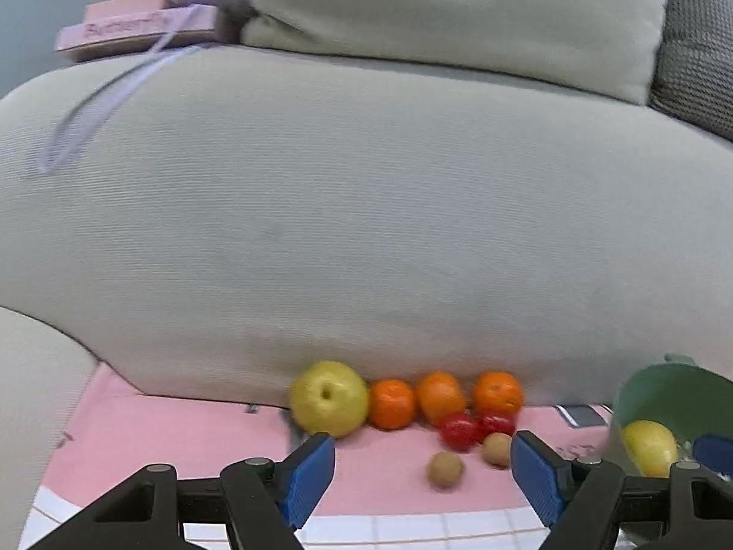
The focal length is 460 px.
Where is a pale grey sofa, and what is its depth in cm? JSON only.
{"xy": [390, 218], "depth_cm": 32.5}
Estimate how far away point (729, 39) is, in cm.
33.3
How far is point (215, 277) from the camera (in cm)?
31.7
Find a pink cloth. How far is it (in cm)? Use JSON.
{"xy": [190, 444], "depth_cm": 31.1}
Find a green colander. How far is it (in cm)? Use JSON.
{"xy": [724, 408], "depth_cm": 34.4}
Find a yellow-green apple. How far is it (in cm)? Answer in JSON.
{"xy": [329, 399], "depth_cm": 31.8}
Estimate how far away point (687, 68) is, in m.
0.359
